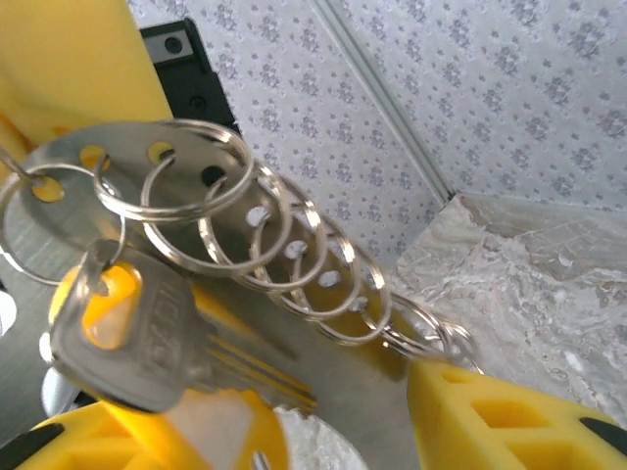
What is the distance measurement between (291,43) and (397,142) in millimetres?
329

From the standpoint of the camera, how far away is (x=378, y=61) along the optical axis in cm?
81.1

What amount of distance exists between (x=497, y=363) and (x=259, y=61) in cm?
68.7

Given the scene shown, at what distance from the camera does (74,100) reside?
0.06m

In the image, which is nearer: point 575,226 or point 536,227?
point 575,226

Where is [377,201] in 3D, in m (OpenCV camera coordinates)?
(0.152, -0.083, 0.926)

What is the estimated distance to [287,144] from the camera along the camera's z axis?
0.81 m

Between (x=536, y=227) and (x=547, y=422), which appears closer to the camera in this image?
(x=547, y=422)

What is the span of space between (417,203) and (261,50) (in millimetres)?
516

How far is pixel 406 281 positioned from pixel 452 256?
11.0 cm

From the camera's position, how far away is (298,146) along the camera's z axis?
821 millimetres

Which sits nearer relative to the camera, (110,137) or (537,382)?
(110,137)

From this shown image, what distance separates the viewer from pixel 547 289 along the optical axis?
1.976ft

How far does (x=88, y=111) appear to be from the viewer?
64 millimetres

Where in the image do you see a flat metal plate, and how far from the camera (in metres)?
[59,162], 0.062 metres

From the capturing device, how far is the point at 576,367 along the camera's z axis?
0.50 metres

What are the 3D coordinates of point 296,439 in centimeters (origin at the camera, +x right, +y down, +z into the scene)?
(-3.4, 37.8, 70.6)

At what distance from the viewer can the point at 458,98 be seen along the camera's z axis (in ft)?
2.37

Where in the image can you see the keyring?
(285, 217)

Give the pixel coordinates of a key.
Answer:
[127, 333]
